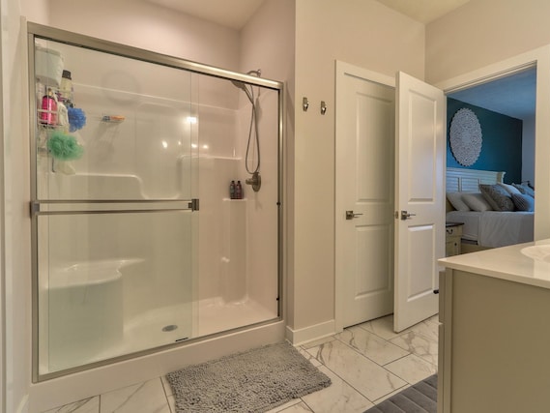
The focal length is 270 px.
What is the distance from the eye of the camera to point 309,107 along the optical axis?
1944 millimetres

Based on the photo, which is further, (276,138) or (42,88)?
(276,138)

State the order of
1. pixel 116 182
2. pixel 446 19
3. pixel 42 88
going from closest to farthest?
1. pixel 42 88
2. pixel 116 182
3. pixel 446 19

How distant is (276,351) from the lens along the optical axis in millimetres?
1801

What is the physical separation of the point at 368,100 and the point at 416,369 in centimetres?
197

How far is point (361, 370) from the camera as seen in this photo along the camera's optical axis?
1.60m

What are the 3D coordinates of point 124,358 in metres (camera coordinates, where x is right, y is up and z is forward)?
(-0.82, -0.83, 1.52)

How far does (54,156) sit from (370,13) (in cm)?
249

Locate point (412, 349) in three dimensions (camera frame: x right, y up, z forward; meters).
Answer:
(0.94, -0.98, 1.83)

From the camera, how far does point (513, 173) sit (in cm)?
529

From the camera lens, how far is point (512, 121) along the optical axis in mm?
5264

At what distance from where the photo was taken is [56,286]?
1.55 meters

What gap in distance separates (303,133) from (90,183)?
1.47 m

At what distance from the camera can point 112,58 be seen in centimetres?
184

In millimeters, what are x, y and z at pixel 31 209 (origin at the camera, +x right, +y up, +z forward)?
(-1192, -14, 1378)

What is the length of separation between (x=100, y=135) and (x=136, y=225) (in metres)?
0.71

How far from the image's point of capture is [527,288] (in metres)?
0.67

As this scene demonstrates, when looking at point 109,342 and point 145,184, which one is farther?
point 145,184

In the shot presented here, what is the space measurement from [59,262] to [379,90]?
260 centimetres

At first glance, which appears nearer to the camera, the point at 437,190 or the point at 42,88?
the point at 42,88

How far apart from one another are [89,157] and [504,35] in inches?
125

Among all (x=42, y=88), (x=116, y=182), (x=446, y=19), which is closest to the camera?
(x=42, y=88)

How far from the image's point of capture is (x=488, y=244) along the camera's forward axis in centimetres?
337
